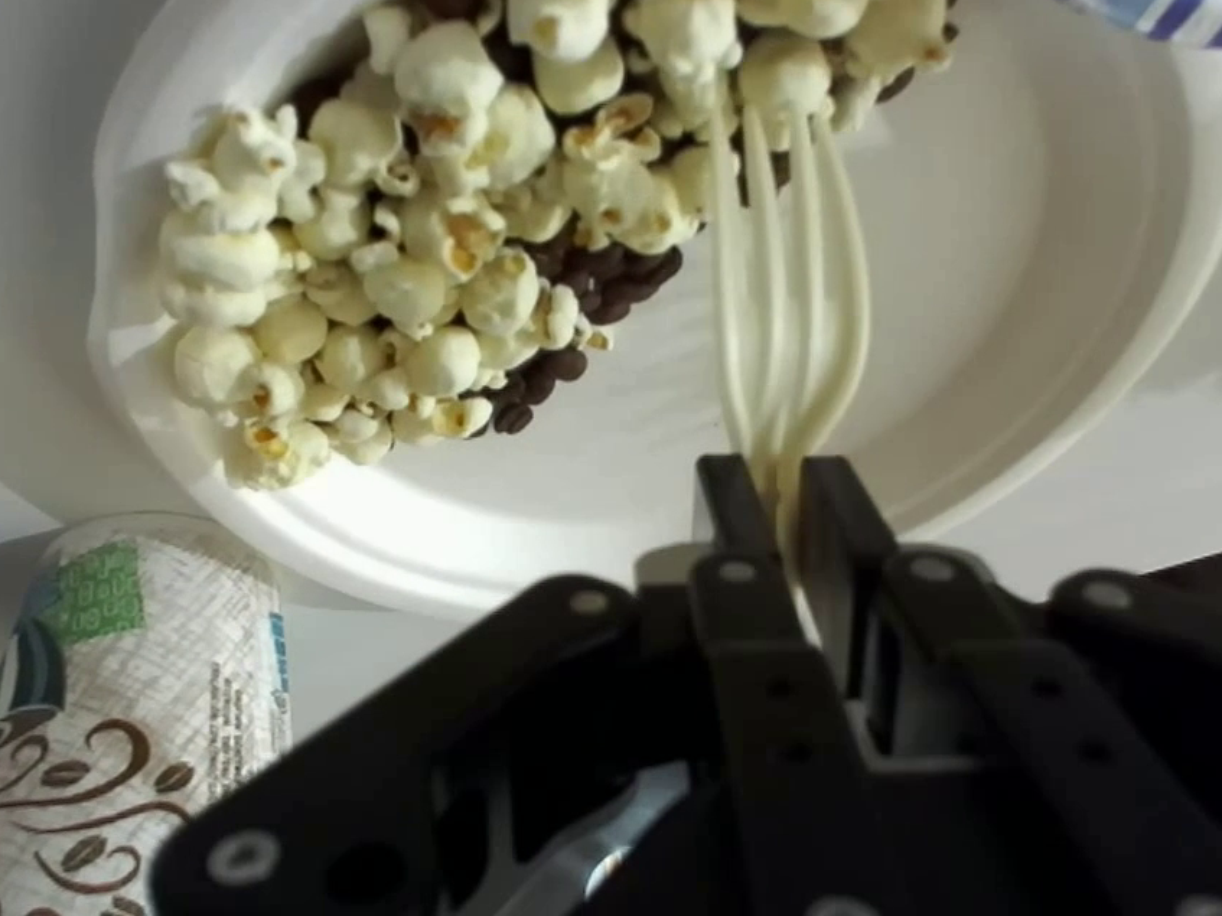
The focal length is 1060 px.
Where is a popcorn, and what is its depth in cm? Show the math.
Location: (443, 358)
Endpoints: (407, 372), (477, 354)
Apparent size = sqrt((477 - 407)**2 + (372 - 354)**2) = 72 px
Physical size ~ 1.4 cm
Distance = focal length * physical size / apparent size = 1060 * 1.4 / 72 = 20.6 cm
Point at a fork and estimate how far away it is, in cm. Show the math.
Location: (789, 276)
Endpoints: (719, 344), (869, 339)
Apparent size = sqrt((869 - 719)**2 + (344 - 339)**2) = 150 px
Physical size ~ 2.4 cm
Distance = focal length * physical size / apparent size = 1060 * 2.4 / 150 = 17.0 cm
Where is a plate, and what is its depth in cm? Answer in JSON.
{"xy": [1052, 160], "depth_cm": 20.8}
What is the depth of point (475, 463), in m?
0.260
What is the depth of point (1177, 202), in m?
0.200
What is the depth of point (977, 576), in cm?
12.7
